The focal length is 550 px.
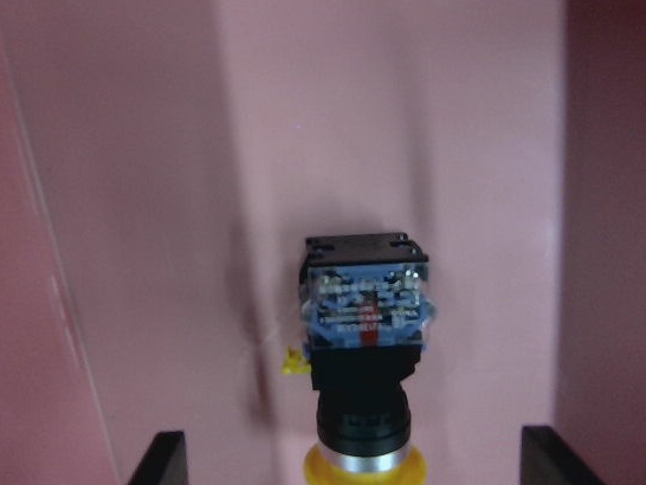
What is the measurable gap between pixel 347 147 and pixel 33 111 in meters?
0.087

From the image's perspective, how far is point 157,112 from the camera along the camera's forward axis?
0.151m

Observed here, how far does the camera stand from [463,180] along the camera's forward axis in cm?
16.4

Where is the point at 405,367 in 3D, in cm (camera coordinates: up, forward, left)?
(-3.4, 15.0, -2.2)

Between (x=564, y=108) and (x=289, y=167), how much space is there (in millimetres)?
81

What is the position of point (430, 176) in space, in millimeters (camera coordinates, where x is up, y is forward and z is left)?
(19, 163, -32)

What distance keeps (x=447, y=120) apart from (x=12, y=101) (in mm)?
120

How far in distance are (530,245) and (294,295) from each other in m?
0.075

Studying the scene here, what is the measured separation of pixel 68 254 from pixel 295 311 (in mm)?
70

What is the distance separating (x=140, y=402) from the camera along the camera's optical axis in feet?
0.588

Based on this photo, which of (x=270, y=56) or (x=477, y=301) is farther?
(x=477, y=301)

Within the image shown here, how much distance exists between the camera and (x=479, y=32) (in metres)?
0.151

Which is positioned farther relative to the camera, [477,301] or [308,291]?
[477,301]

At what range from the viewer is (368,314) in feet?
0.473

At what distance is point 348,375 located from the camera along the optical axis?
14.9 cm

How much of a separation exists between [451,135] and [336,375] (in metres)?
0.076

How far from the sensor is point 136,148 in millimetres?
153

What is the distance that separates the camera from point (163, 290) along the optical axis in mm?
167

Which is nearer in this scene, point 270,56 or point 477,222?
point 270,56

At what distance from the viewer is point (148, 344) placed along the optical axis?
17.3cm

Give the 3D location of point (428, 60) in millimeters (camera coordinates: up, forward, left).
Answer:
(50, 153, -29)
